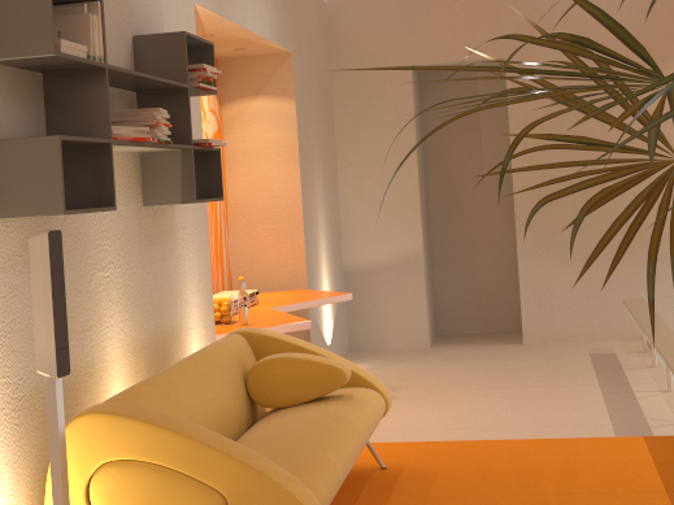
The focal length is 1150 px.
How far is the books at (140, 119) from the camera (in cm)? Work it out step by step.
Edge pixels: (111, 118), (169, 120)
Actual size ≈ 24.4 cm
Size in the image = √((169 − 111)² + (120 − 118)²) = 58 px
Distance = focal length × actual size ÷ size in the image = 1150 × 24.4 ÷ 58 = 483.8 cm
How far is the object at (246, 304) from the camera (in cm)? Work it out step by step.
Edge pixels: (242, 276), (243, 326)
Actual size ≈ 29.3 cm
Size in the image = √((243 − 242)² + (326 − 276)²) = 50 px
Distance = focal length × actual size ÷ size in the image = 1150 × 29.3 ÷ 50 = 673.9 cm
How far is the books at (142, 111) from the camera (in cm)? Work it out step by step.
Edge pixels: (111, 111), (169, 113)
Actual size ≈ 24.4 cm
Size in the image = √((169 − 111)² + (113 − 111)²) = 58 px
Distance = focal length × actual size ÷ size in the image = 1150 × 24.4 ÷ 58 = 483.8 cm
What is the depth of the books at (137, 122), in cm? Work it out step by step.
Edge pixels: (111, 121), (171, 122)
Actual size ≈ 25.1 cm
Size in the image = √((171 − 111)² + (122 − 121)²) = 60 px
Distance = focal length × actual size ÷ size in the image = 1150 × 25.1 ÷ 60 = 481.1 cm
